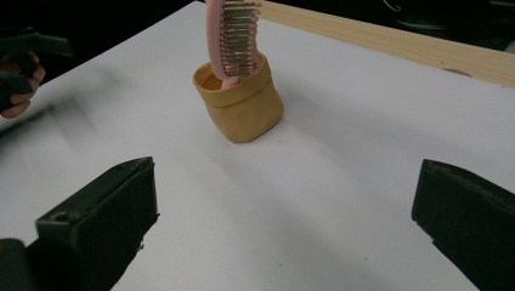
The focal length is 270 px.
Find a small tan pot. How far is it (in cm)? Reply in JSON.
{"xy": [245, 107], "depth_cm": 26.2}
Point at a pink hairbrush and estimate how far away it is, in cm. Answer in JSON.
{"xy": [233, 15], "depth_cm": 19.5}
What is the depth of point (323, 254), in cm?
20.7
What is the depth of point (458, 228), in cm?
7.3
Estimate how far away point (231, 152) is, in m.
0.295
